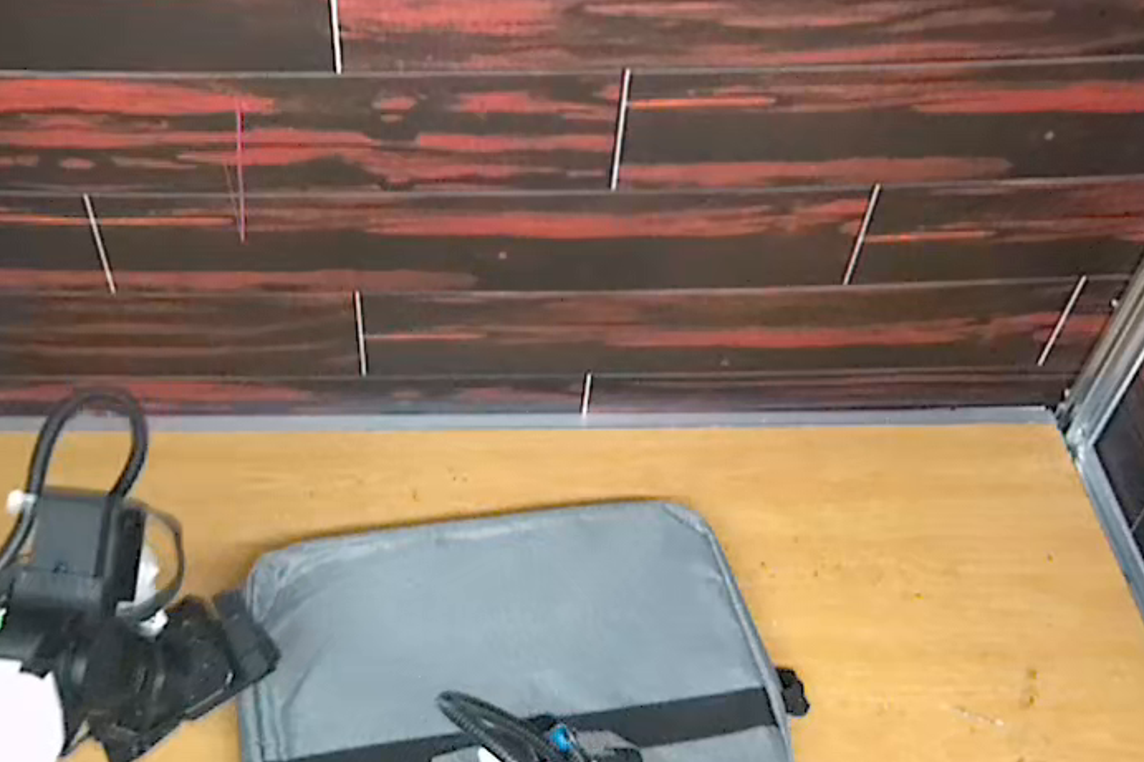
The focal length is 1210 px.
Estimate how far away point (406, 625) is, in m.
1.000
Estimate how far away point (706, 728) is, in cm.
95.2
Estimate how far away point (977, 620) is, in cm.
107.9
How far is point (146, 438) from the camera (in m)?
0.752
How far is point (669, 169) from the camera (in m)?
1.023
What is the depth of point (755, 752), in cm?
93.0
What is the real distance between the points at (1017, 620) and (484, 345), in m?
0.544
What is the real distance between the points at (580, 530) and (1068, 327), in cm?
53.7
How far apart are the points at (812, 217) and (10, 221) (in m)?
0.699
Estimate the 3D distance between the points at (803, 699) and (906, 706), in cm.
9.6
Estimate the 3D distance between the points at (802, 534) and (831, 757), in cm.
23.9
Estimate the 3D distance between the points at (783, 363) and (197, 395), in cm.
58.7
